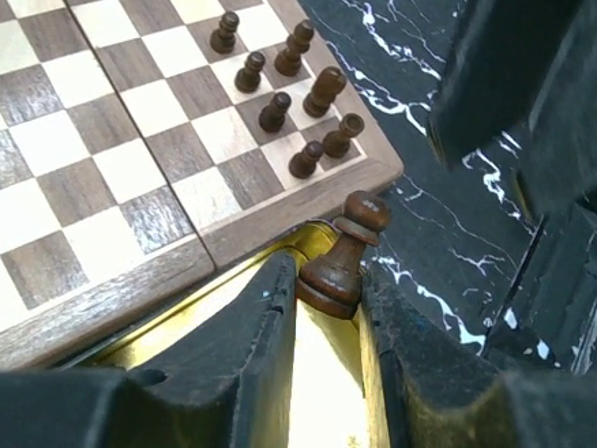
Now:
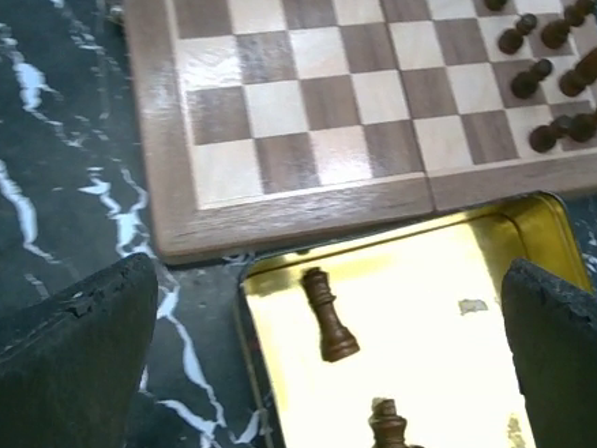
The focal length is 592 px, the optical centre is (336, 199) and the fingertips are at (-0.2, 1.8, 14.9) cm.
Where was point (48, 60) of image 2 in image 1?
out of view
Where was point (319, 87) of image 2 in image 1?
[61, 179]
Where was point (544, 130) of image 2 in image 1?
[299, 158]
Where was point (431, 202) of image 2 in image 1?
[210, 260]
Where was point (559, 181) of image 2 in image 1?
[328, 200]
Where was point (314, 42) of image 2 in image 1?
[42, 133]
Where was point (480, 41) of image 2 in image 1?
[218, 87]
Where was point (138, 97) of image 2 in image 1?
out of view
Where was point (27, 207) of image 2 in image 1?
out of view
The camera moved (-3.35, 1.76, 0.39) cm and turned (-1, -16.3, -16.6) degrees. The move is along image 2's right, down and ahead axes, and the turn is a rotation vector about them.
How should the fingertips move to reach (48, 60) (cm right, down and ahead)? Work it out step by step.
In image 1: out of view, so can't triangulate
Depth ≈ 31.9 cm
Right of the camera ≈ -15.7 cm
Down from the camera ≈ -7.5 cm
From the fingertips = (right, down, depth) - fingertips = (-15.7, -7.5, 31.9) - (-0.2, 1.8, 14.9) = (-15.5, -9.3, 17.0) cm
Between the fingers? no
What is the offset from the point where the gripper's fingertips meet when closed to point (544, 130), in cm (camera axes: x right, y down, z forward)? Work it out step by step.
In image 1: (299, 158)
Lens distortion: small
Without the rotation = (299, 158) rotated by (1, 16.3, 16.6) degrees = (483, 162)
Parallax in x = 483 - 544 = -61 px
Pixels from centre = 483 - 336 = 147 px
Depth = (focal length · move right - pixels from centre · move ahead) / parallax = (592 · (-3.35) - 147 · 0.39) / (-61) = (-1983.2 - 57.33) / (-61) = -2040.53 / (-61) = 33.5 cm
Right of the camera = (x - centre x) · depth / focal length = (544 - 336) · 33.5 / 592 = 11.8 cm
Down from the camera = (y - centre y) · depth / focal length = (130 - 199) · 33.5 / 592 = -3.9 cm
From the fingertips = (right, down, depth) - fingertips = (11.8, -3.9, 33.5) - (-0.2, 1.8, 14.9) = (12.0, -5.7, 18.6) cm
Between the fingers? no
